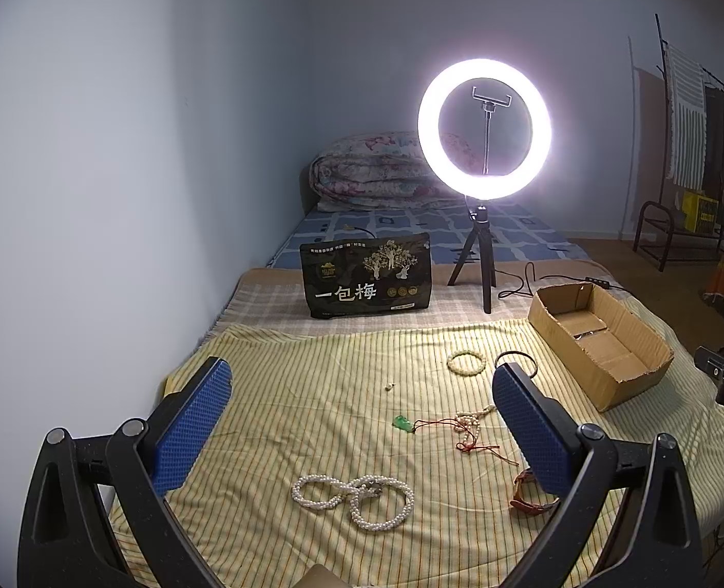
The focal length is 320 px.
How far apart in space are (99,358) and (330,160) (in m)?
1.13

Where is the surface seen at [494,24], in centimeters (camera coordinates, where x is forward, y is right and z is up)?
(117.9, 76.3, 150.2)

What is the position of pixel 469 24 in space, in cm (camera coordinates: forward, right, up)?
(119.9, 60.5, 147.0)

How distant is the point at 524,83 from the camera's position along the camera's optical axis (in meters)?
0.41

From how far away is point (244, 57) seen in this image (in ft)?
2.03

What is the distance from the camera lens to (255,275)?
747 mm

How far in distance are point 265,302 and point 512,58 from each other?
183.5 centimetres

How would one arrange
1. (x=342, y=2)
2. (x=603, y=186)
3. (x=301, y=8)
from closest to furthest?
(x=301, y=8)
(x=342, y=2)
(x=603, y=186)

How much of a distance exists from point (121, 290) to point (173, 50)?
42.0cm

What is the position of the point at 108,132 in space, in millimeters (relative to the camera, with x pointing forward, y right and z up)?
(272, -333, 204)

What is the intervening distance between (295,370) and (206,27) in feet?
2.31

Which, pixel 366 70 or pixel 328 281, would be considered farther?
pixel 366 70

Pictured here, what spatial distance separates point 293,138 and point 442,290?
87.2 cm

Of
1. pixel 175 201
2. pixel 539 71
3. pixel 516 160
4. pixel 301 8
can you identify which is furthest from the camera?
pixel 539 71

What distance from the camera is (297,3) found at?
96.8 centimetres

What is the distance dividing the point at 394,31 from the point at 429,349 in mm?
1665

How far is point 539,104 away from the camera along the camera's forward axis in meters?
0.43

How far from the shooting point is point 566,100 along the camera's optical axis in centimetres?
136.8

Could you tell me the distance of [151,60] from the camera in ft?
1.02

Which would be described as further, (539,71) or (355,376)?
(539,71)

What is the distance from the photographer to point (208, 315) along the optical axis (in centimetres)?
57.5

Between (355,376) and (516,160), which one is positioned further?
(516,160)

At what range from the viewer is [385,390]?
16.97 inches
